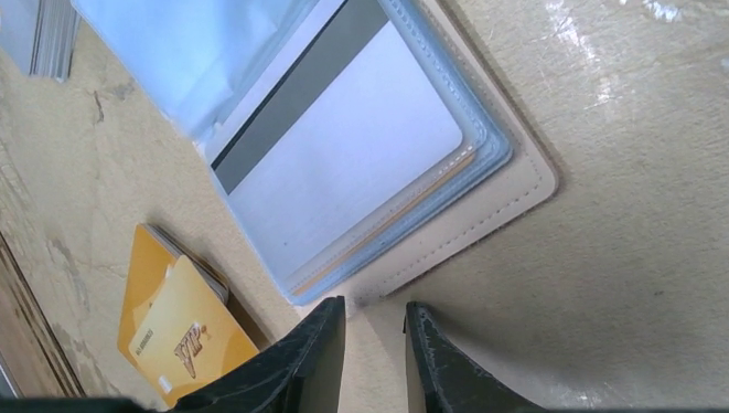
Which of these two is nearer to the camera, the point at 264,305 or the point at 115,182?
the point at 264,305

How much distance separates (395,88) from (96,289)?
0.224 metres

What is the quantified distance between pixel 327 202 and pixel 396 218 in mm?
23

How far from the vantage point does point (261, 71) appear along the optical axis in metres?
0.149

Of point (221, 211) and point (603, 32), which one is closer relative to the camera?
point (603, 32)

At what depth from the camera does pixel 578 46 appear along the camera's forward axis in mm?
106

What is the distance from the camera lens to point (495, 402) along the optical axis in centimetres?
7.1

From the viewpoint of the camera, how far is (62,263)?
28.2cm

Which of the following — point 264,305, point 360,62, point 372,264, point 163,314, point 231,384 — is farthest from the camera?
point 163,314

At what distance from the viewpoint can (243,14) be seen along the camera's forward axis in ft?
0.490

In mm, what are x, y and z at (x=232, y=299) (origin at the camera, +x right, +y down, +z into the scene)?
(-55, 39, 202)

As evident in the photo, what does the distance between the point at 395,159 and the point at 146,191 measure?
13.6 cm

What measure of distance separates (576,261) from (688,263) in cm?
2.5

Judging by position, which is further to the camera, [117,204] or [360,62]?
[117,204]

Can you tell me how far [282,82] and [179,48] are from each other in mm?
44

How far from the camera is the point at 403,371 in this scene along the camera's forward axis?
0.521 feet

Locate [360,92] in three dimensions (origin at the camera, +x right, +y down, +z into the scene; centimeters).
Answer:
(-0.1, -3.1, 13.0)

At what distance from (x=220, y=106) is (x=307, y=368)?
104 millimetres

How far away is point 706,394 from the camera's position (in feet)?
0.349

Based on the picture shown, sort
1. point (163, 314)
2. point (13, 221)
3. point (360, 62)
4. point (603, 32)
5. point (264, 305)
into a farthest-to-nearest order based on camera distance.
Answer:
point (13, 221), point (163, 314), point (264, 305), point (360, 62), point (603, 32)

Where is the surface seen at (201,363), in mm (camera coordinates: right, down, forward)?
(-71, 69, 208)

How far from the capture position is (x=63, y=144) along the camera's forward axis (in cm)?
24.6

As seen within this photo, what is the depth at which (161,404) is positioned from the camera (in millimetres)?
259
